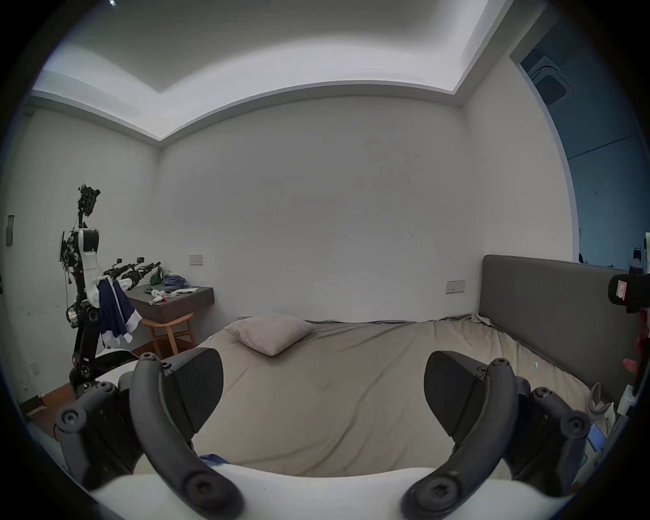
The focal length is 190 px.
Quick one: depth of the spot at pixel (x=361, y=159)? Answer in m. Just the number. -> 1.28
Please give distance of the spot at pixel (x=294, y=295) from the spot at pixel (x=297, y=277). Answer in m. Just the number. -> 0.14
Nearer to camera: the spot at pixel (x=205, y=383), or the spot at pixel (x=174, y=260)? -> spot at pixel (x=205, y=383)
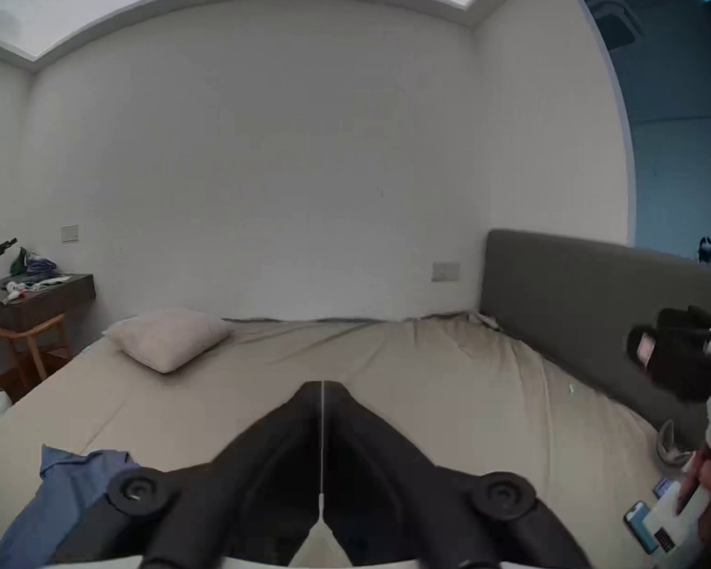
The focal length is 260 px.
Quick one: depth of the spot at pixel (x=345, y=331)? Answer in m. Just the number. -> 1.22
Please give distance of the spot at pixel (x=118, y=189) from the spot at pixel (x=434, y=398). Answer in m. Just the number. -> 1.70
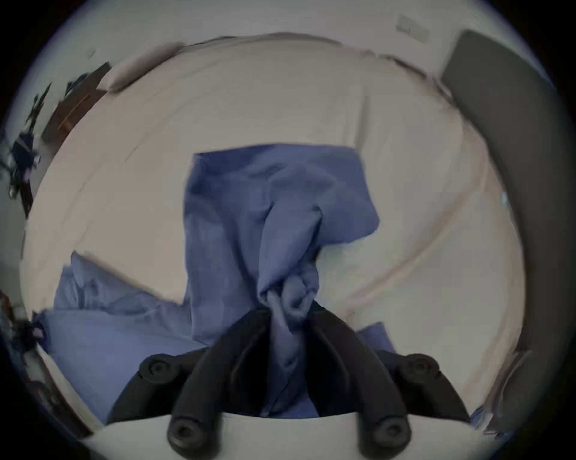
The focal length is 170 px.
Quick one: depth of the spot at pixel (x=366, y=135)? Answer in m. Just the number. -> 0.20
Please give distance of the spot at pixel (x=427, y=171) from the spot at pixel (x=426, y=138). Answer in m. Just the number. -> 0.08
